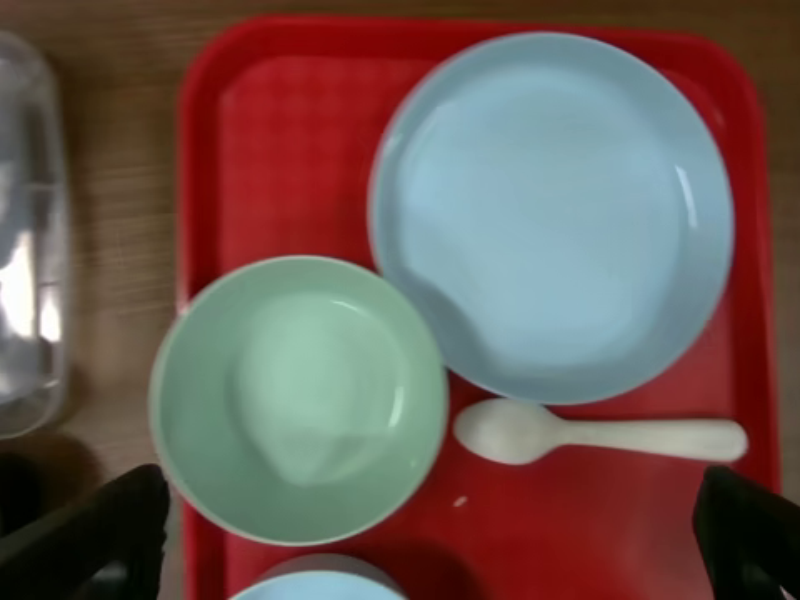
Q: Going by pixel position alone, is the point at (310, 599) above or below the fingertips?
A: The point at (310, 599) appears below the fingertips in the image.
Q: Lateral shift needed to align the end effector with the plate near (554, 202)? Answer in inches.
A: The sideways correction needed to align the end effector with the plate near (554, 202) is 2.4 in to the right.
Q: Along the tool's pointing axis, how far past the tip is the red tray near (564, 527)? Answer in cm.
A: The remaining forward travel before the fingers are even with the red tray near (564, 527) is 13.1 cm.
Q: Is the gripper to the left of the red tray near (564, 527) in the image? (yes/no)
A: Yes.
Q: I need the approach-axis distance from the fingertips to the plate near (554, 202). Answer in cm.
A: Counting only the direction the gripper points, the plate near (554, 202) is ahead of the jaw tips by 21.0 cm.
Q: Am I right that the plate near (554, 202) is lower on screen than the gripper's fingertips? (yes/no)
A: No.
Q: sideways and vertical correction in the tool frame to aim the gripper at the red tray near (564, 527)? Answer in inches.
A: To line the gripper up with the red tray near (564, 527) in its own frame, it should move 2.6 in to the right and 6.2 in down.
